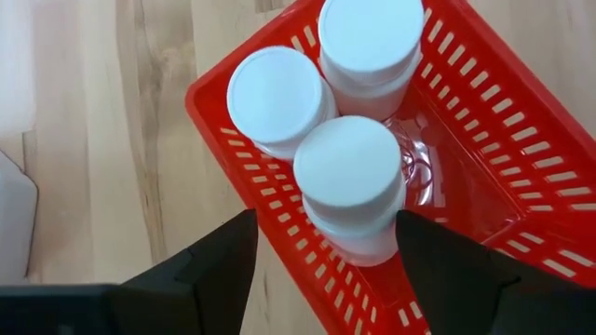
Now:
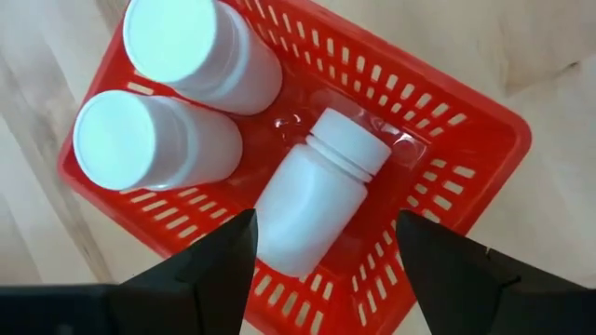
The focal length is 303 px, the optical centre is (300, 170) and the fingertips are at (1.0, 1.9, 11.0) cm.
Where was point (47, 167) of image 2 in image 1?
[141, 108]
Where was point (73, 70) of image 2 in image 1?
[204, 29]
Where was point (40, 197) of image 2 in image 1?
[122, 133]
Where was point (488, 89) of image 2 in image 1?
out of view
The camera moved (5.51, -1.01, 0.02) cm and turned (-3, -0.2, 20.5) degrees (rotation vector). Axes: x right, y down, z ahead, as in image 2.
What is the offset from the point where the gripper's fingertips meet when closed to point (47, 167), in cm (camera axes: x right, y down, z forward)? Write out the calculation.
Match in image 1: (141, 108)
Lens distortion: small
With the camera's turn undone = (141, 108) rotated by (3, 0.2, -20.5) degrees = (127, 152)
Disparity in x = 127 - 47 = 80 px
Pixels from centre = 127 - 300 = -173 px
Depth = (focal length * move right - pixels from centre * move ahead) / disparity = (303 * 5.51 - (-173) * 0.02) / 80 = (1669.53 - (-3.46)) / 80 = 1672.99 / 80 = 20.9 cm
Right of the camera ≈ -17.7 cm
Down from the camera ≈ -0.2 cm
From the fingertips = (right, down, depth) - fingertips = (-17.7, -0.2, 20.9) - (1.0, 1.9, 11.0) = (-18.7, -2.1, 9.9) cm
Between the fingers? no
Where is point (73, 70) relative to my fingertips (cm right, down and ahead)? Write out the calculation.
Match in image 1: (204, 29)
Lens distortion: small
With the camera's turn undone = (204, 29) rotated by (3, 0.2, -20.5) degrees = (156, 54)
Disparity in x = 156 - 73 = 83 px
Pixels from centre = 156 - 300 = -144 px
Depth = (focal length * move right - pixels from centre * move ahead) / disparity = (303 * 5.51 - (-144) * 0.02) / 83 = (1669.53 - (-2.88)) / 83 = 1672.41 / 83 = 20.1 cm
Right of the camera ≈ -15.3 cm
Down from the camera ≈ -6.7 cm
From the fingertips = (right, down, depth) - fingertips = (-15.3, -6.7, 20.1) - (1.0, 1.9, 11.0) = (-16.3, -8.6, 9.1) cm
Between the fingers? no
